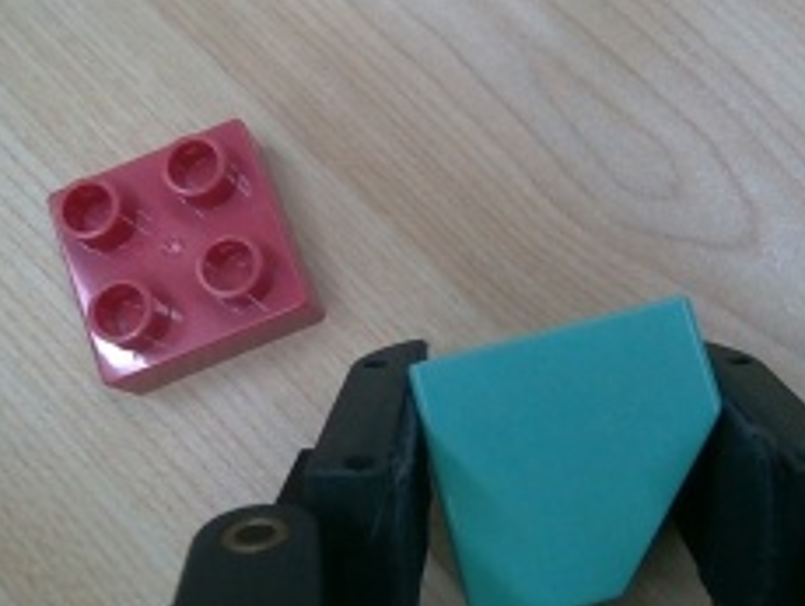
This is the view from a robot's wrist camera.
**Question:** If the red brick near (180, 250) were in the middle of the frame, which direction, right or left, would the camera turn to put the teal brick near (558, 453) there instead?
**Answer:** right

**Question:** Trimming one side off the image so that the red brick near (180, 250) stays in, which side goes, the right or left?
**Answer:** right

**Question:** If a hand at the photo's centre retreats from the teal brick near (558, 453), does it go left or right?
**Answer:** left

